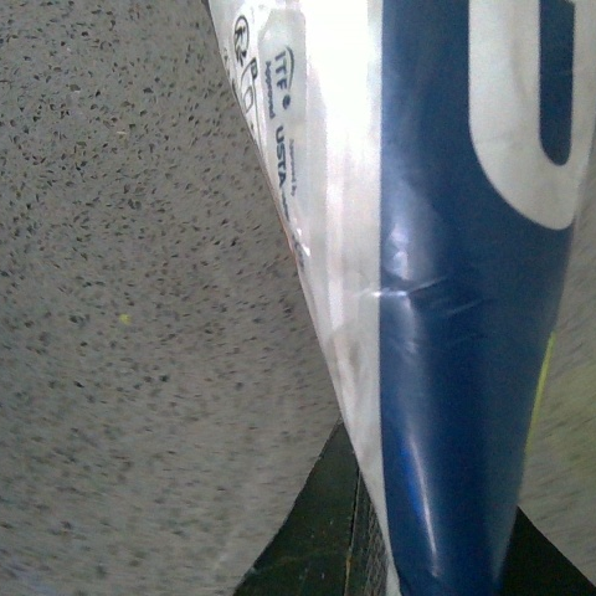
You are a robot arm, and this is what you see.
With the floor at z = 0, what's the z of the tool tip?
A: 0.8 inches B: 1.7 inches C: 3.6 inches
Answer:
C
